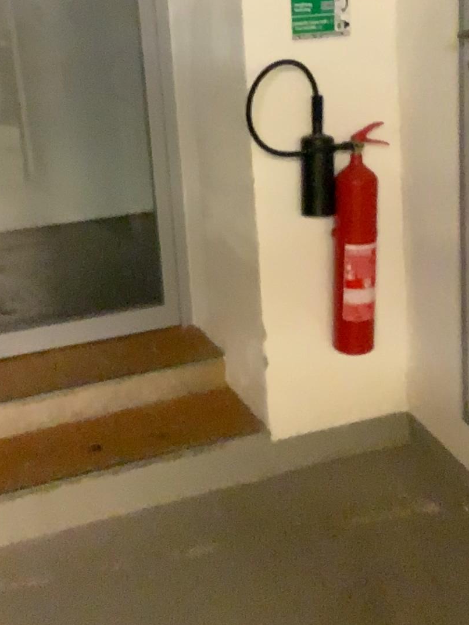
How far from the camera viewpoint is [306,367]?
123 inches

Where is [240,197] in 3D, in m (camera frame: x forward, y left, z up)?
(3.07, -0.02, 0.38)

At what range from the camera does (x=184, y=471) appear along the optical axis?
120 inches

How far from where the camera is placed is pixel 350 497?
301cm

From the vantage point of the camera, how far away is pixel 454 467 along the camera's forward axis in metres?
2.99

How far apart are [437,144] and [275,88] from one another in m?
0.52

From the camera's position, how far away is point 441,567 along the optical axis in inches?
104

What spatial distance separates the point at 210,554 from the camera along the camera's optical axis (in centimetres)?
276

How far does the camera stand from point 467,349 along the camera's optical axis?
2742 millimetres

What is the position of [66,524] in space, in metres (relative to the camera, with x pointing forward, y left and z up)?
(2.91, 0.51, -0.63)

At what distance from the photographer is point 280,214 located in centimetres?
293

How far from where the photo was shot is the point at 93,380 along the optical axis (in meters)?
3.40

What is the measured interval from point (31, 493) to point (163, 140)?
137 cm

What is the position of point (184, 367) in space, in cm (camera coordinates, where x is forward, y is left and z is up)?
(351, 19, -20)
